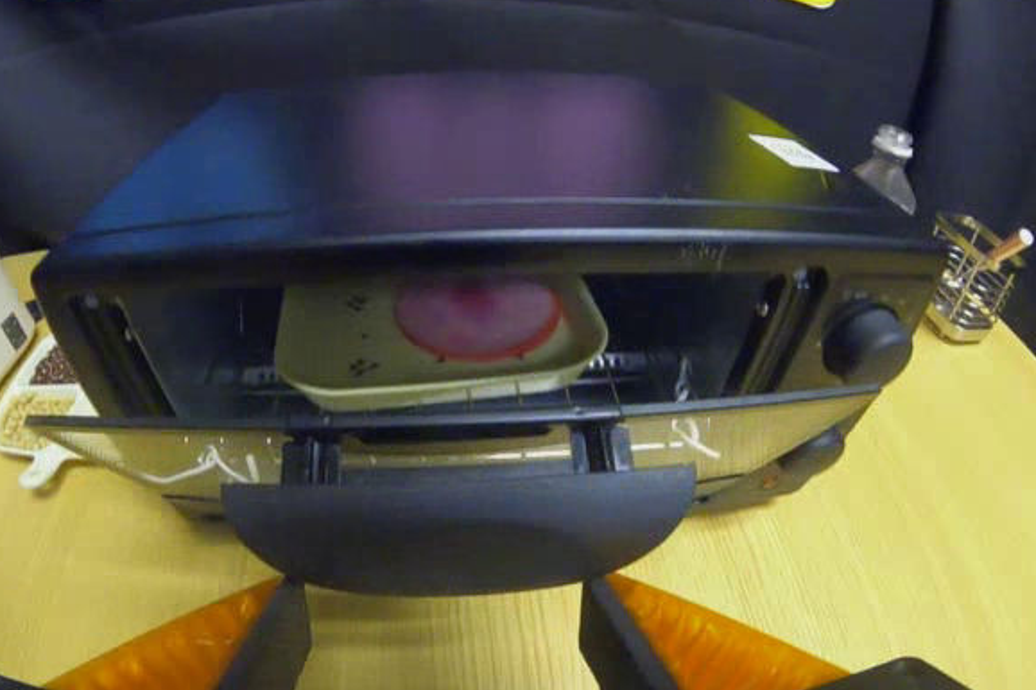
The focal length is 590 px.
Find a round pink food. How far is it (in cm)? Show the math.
Position in the image: (479, 319)
Endpoints: (397, 319), (560, 319)
Size in pixels = 560 - 397 = 163 px
Actual size ~ 7.9 cm
Distance from the camera = focal length * actual size / size in pixels = 590 * 7.9 / 163 = 28.6 cm
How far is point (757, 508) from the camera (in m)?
0.276
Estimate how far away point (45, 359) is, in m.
0.366
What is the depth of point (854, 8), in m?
0.542
